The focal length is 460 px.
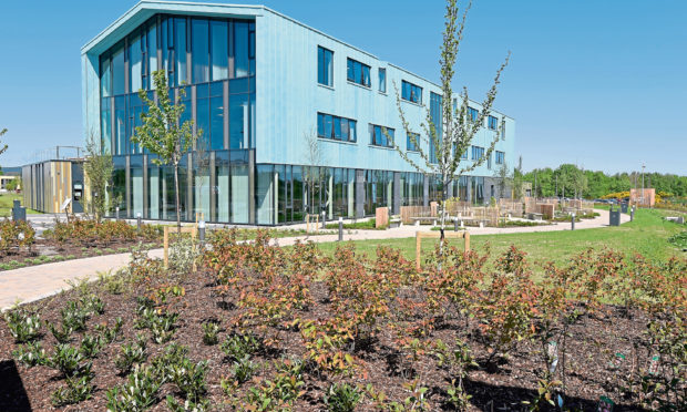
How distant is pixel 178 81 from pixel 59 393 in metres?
27.3

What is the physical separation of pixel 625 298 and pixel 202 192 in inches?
981

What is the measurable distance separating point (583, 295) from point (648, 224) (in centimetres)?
2687

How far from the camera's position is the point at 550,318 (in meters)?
6.46

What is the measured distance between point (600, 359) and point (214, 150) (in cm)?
2510

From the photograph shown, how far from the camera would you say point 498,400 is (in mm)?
4723

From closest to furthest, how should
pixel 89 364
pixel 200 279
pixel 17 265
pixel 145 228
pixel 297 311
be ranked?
pixel 89 364 < pixel 297 311 < pixel 200 279 < pixel 17 265 < pixel 145 228

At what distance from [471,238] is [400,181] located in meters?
19.5

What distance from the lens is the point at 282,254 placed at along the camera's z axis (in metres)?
8.95

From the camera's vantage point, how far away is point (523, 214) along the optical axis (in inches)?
1393

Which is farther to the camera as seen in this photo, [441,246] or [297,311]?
[441,246]

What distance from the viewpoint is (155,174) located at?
31.5 meters

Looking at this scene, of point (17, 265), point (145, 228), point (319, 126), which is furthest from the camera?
point (319, 126)

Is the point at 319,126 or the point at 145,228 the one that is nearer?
the point at 145,228

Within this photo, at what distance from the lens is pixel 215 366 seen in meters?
5.57

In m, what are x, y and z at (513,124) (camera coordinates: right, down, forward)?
(23.47, -11.24, 64.06)

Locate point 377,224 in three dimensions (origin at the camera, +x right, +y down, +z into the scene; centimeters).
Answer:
(191, 103, 2619)

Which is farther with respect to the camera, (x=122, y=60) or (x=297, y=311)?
(x=122, y=60)

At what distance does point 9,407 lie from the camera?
15.9 feet

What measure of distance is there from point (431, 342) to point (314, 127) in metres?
24.2

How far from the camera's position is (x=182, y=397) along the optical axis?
16.0ft

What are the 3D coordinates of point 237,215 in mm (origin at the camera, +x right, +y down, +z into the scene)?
(-6190, 551, 27156)

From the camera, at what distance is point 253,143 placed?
26.1 meters
